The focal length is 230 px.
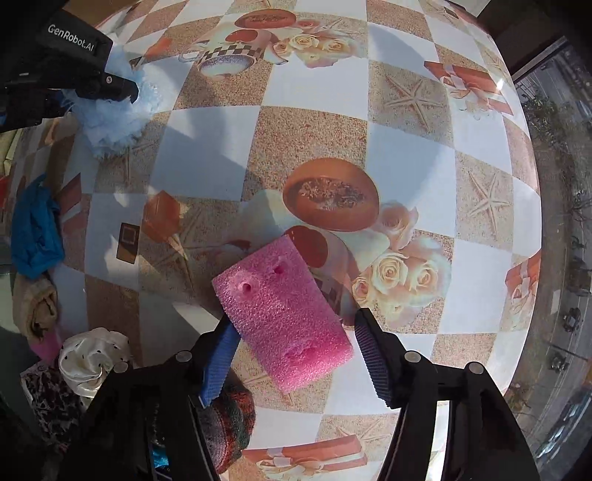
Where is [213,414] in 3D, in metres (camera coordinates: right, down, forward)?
(-0.044, 0.083, 0.091)

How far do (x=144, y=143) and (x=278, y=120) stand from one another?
9.2cm

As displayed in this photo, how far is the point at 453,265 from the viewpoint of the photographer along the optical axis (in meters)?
0.124

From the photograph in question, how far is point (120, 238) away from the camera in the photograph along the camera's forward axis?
0.383 feet

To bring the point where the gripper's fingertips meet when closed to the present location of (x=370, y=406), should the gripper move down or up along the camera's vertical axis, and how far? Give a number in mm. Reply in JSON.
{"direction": "down", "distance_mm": 71}

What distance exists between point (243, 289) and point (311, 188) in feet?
0.207

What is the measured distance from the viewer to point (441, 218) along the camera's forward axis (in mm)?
123

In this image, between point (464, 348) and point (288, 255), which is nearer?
point (288, 255)

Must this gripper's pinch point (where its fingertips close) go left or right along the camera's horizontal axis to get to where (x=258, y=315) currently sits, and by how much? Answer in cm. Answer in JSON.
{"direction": "left", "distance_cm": 1.9}

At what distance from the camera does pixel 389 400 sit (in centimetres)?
6.3

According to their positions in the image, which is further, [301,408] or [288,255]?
[301,408]

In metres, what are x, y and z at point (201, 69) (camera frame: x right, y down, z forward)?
(-0.068, -0.130, 0.112)

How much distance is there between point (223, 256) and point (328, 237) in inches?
2.28

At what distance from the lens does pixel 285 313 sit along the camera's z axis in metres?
0.102

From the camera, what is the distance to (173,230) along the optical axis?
118 millimetres

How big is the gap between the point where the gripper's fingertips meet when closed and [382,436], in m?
0.129

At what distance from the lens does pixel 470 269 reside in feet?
0.409

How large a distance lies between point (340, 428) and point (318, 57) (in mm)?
264

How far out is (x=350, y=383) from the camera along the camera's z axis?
0.416 ft

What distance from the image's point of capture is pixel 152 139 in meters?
0.114

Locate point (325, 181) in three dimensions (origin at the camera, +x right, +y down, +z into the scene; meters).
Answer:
(0.015, -0.039, 0.120)

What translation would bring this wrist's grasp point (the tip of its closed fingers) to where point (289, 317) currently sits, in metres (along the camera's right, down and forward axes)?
(-0.005, -0.007, -0.027)

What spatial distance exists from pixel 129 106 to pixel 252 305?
17.4 cm

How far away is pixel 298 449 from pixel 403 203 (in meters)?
0.193
